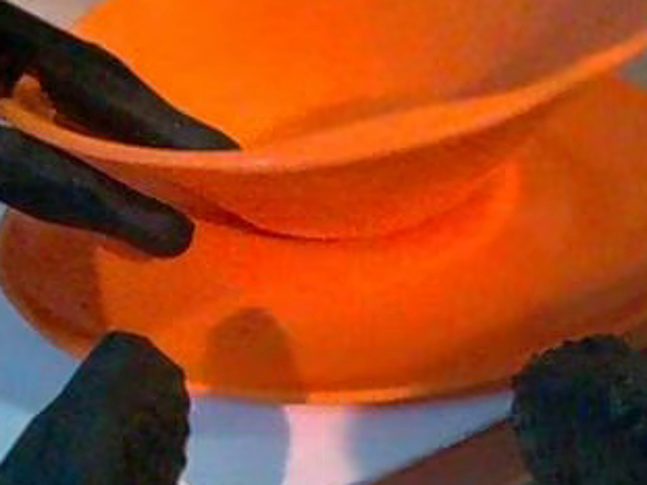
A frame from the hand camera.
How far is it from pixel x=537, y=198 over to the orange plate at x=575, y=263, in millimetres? ~29 millimetres
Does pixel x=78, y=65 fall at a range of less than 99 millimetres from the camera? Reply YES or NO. NO
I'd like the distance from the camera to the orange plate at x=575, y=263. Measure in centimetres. ~23.9 centimetres
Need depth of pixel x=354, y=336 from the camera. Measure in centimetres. ~22.6 centimetres
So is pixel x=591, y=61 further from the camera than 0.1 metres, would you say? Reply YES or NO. YES
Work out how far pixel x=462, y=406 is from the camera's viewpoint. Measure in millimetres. ~212 millimetres
